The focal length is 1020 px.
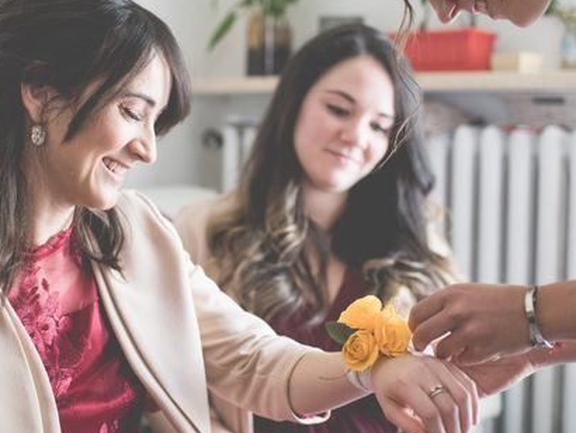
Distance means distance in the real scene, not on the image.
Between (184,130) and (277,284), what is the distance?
1394mm

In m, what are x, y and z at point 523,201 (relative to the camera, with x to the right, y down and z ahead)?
(0.63, -0.04, 2.77)

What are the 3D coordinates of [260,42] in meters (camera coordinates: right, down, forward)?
(-0.08, -0.52, 3.06)

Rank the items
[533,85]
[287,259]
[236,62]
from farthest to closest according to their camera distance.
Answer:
[236,62] > [533,85] > [287,259]

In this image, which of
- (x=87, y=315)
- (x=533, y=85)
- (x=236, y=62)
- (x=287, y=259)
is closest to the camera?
(x=87, y=315)

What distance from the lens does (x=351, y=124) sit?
6.67ft

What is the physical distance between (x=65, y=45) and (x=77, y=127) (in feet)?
0.35

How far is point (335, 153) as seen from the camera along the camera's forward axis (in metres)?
2.04

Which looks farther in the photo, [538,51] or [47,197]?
[538,51]

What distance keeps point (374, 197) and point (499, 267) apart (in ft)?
2.70

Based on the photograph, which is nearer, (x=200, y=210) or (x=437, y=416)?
(x=437, y=416)

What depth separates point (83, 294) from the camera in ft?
4.86

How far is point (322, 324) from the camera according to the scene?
1.97 metres

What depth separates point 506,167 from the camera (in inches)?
113

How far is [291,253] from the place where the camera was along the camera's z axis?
2.01 meters

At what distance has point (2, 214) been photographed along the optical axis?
1344 mm

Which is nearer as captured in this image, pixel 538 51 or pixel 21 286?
pixel 21 286

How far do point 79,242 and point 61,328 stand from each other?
133mm

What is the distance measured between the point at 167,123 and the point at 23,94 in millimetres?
221

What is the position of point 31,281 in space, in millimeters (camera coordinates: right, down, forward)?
(-356, 91, 1411)

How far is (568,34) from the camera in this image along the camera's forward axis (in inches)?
108

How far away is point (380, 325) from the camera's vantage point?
1393 mm

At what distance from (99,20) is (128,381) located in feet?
1.74
